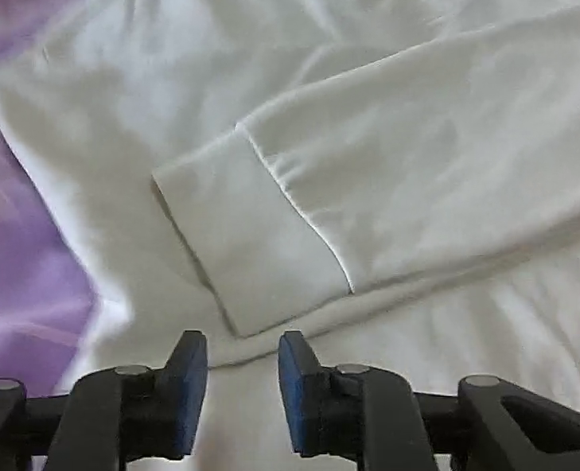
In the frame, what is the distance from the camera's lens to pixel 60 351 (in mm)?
240

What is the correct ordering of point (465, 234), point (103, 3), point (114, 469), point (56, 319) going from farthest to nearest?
point (103, 3), point (465, 234), point (56, 319), point (114, 469)

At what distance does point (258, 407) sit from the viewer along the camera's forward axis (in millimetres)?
228

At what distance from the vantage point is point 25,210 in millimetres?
273

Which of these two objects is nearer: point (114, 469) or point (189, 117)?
point (114, 469)

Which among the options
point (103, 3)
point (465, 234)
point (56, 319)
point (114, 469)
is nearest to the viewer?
point (114, 469)

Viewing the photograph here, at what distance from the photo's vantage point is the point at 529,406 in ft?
0.293

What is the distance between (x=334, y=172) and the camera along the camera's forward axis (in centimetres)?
30.7

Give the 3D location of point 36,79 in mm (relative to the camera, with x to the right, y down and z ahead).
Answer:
(-146, -90, 311)

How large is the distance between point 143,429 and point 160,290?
16.7cm

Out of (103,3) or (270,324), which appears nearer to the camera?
(270,324)

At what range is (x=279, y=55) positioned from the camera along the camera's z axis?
13.29 inches

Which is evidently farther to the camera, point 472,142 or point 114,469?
point 472,142

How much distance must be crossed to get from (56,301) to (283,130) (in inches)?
5.84

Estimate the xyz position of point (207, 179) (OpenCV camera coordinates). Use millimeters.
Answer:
(-41, -28, 293)

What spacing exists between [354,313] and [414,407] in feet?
0.574

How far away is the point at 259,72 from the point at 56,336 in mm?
184

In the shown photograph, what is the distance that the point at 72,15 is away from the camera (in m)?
0.336

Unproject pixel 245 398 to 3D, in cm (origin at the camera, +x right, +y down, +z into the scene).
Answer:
(-1.7, 6.6, 23.1)

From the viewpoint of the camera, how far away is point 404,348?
0.844 feet

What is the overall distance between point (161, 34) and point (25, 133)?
10.1cm

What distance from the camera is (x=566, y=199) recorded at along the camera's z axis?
31.8cm

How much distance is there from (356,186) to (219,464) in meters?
0.158
